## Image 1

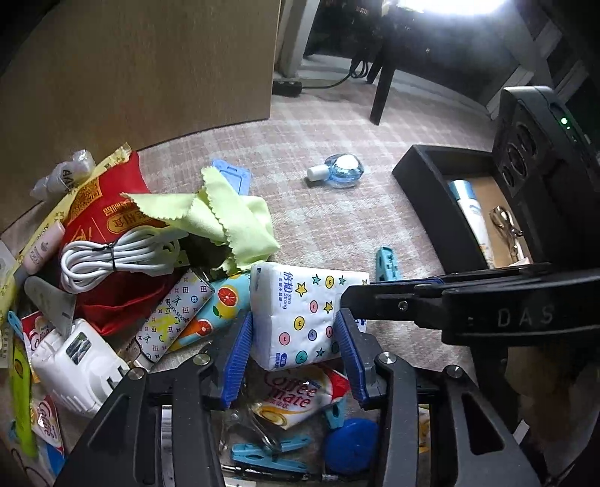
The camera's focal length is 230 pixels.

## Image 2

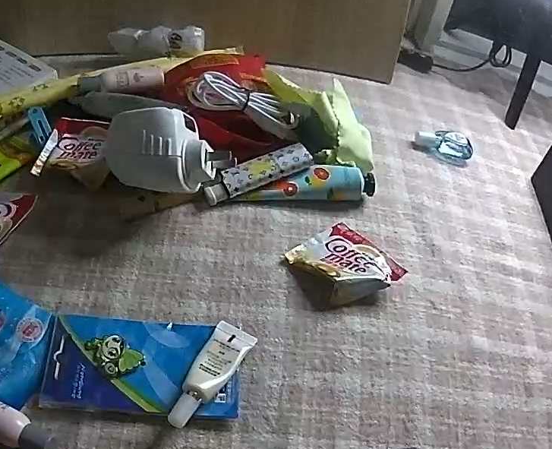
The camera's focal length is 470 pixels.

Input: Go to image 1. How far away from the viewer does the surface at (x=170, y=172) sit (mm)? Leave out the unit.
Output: 178
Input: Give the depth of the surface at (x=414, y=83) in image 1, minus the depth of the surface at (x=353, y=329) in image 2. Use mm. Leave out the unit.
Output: 100
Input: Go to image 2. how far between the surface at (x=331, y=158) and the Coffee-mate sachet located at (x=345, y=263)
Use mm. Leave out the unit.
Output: 87
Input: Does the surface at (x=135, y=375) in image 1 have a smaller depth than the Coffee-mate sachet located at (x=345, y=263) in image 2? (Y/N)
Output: Y
